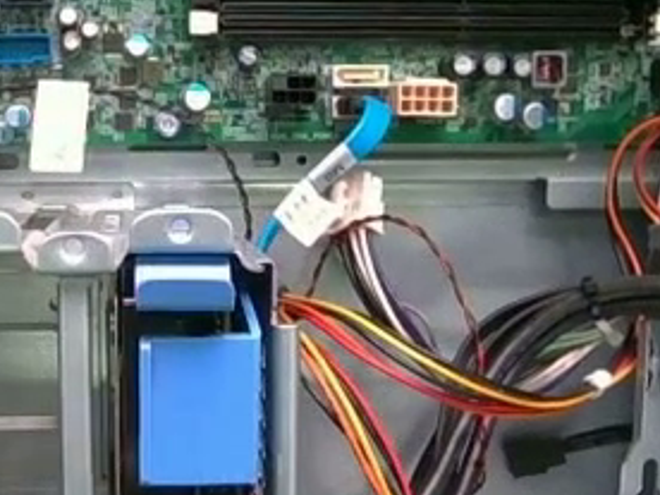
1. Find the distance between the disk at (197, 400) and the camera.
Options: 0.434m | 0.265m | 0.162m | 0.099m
0.162m
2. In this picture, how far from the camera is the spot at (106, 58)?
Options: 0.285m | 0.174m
0.285m
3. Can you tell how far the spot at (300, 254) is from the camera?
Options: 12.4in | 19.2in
12.4in
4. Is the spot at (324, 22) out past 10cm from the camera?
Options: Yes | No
Yes
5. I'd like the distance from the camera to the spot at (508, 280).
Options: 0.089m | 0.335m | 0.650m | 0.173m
0.335m
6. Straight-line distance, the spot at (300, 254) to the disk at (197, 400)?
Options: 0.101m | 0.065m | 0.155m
0.155m
